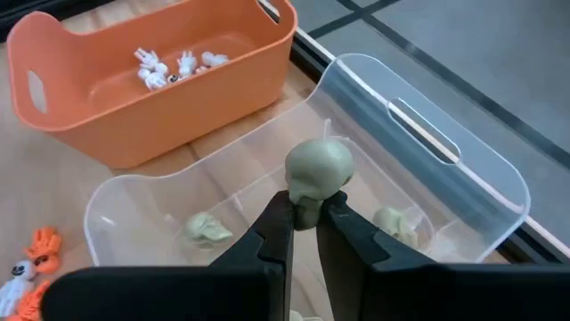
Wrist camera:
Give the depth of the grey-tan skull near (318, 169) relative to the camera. about 91mm
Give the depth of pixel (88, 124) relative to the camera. about 178mm
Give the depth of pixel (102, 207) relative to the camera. about 148mm
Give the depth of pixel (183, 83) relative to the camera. about 190mm
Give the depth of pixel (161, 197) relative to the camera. about 235mm
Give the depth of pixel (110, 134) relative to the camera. about 195mm
